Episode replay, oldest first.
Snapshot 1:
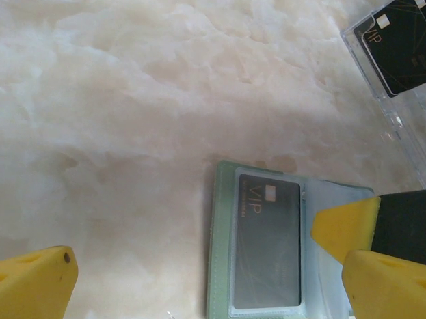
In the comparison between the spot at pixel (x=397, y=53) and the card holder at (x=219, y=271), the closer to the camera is the card holder at (x=219, y=271).
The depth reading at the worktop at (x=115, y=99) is 17.1cm.
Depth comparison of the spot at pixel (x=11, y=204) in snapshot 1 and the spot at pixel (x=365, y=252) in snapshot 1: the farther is the spot at pixel (x=11, y=204) in snapshot 1.
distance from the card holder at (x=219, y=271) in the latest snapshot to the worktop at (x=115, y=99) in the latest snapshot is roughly 12.6cm
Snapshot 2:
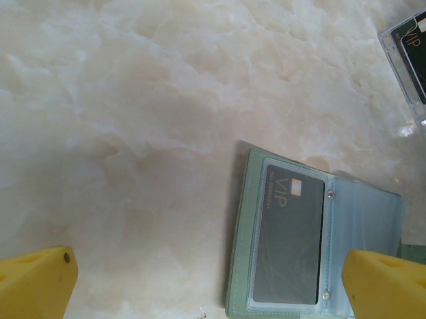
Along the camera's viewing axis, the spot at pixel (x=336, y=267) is 19.0cm out.
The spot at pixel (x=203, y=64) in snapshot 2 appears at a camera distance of 18.6cm.
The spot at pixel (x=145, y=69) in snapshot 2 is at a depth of 16.7cm.
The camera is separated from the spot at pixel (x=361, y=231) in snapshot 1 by 11.1cm.
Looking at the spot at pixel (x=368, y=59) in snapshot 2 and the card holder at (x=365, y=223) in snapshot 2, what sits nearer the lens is the card holder at (x=365, y=223) in snapshot 2.
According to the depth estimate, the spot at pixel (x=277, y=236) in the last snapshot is 17.3cm from the camera.
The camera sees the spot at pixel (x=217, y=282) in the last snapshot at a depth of 16.0cm.
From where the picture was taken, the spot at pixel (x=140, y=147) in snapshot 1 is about 17.1cm away.
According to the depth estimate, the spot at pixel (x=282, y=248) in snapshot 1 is 18.7cm from the camera.
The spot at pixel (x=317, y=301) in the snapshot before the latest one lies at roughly 19.1cm from the camera.
